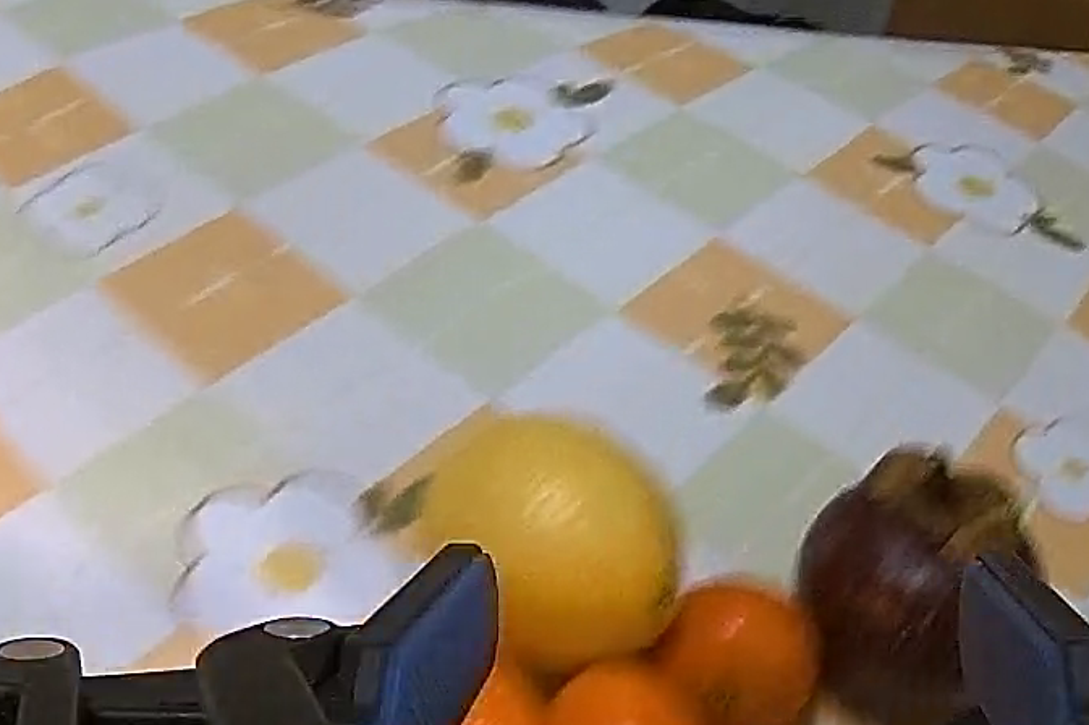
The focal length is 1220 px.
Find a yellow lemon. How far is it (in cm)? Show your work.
Pixel: (570, 517)
Edges: (478, 430), (641, 649)
Size in the image = √((641 − 478)² + (649 − 430)²) = 273 px
Real size ≈ 6.0 cm
Depth = focal length × real size ÷ size in the image = 1220 × 6.0 ÷ 273 = 26.8 cm
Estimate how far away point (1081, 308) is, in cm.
43.2
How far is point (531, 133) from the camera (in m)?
0.432
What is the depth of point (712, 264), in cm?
40.2
